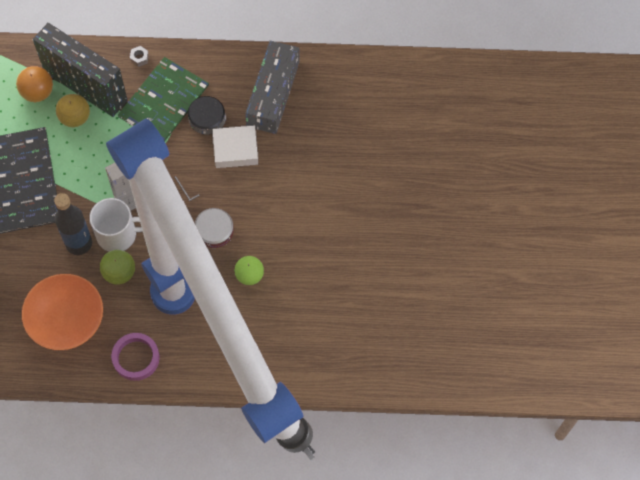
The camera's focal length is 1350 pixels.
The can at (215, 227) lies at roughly 3.0 m from the camera.
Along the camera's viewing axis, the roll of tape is 2.9 m out.
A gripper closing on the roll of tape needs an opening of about 0.1 m.
